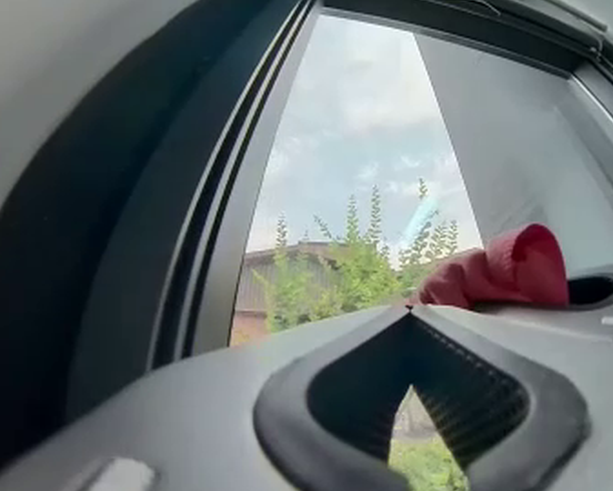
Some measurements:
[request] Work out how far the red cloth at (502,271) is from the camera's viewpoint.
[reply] approximately 13.2 centimeters
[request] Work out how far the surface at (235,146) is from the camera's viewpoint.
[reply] approximately 14.9 centimeters
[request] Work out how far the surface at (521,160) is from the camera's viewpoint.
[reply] approximately 70.3 centimeters
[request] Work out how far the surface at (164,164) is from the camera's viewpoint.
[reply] approximately 11.9 centimeters
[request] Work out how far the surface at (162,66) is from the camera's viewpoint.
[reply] approximately 12.3 centimeters
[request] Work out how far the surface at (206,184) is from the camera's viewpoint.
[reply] approximately 12.4 centimeters
